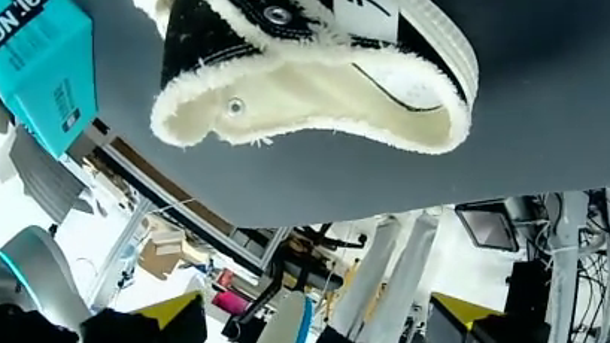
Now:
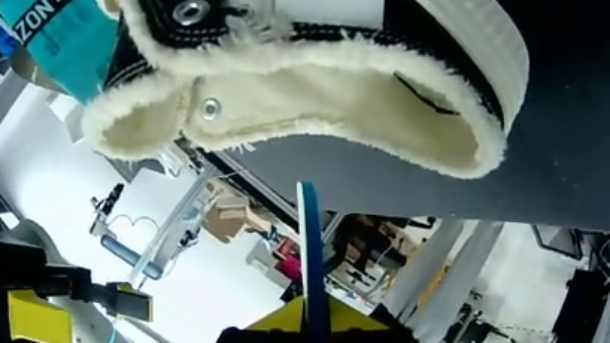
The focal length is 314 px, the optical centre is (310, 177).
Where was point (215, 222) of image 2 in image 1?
[151, 260]
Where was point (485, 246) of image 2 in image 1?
[420, 259]
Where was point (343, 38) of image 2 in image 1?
[381, 47]
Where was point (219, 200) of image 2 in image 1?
[155, 236]
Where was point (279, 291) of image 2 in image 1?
[219, 326]
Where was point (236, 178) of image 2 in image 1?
[171, 211]
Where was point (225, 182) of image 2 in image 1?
[160, 217]
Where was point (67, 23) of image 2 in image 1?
[32, 38]
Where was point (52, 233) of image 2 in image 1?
out of view
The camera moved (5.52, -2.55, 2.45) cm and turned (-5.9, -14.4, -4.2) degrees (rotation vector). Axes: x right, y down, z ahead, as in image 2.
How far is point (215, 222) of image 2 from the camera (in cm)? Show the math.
Match in image 1: (151, 260)
Lens distortion: too large to triangulate
Estimated depth ≈ 173.6 cm
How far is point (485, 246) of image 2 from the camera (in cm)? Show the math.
Match in image 1: (420, 259)
Lens distortion: too large to triangulate
Estimated depth ≈ 138.5 cm
